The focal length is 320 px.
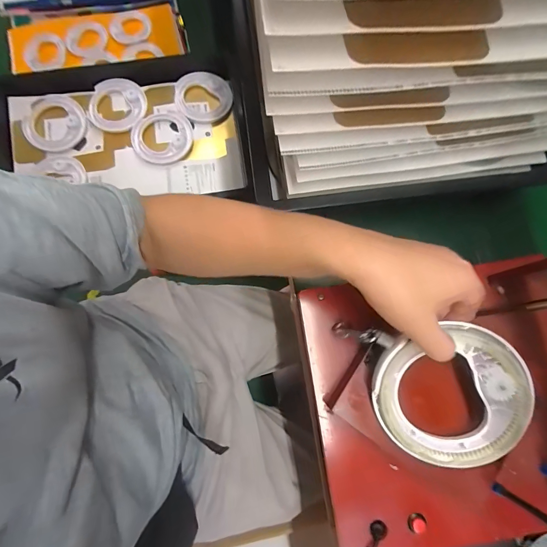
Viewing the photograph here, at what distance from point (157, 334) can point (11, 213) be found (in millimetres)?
338

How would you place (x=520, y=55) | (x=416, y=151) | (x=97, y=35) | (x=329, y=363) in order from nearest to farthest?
(x=520, y=55) → (x=416, y=151) → (x=329, y=363) → (x=97, y=35)

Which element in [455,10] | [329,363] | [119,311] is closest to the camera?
[455,10]

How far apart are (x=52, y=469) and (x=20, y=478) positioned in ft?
0.10

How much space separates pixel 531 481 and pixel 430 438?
0.13 meters

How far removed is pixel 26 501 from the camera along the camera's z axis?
0.751ft

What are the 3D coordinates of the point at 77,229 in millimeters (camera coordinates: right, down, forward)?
(-157, -35, 255)

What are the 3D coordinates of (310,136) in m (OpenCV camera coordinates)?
(0.034, -0.126, 0.294)

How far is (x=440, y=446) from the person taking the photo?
0.989ft

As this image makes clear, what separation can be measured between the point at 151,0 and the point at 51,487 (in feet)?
4.47

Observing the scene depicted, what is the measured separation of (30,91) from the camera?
728mm

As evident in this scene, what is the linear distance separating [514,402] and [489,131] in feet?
0.85

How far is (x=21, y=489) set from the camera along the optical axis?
0.23m

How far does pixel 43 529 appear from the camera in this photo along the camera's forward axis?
9.20 inches

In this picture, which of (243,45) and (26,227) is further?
(243,45)

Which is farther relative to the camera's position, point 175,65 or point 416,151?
point 175,65

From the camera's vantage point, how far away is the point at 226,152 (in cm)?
74.2

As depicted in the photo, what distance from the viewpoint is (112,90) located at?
0.74 meters

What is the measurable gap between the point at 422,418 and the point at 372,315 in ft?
0.37

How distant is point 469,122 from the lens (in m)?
0.30

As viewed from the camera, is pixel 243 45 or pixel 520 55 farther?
pixel 243 45

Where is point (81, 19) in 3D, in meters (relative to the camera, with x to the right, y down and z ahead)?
(-0.615, -0.816, 1.024)

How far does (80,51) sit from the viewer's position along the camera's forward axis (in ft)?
3.19
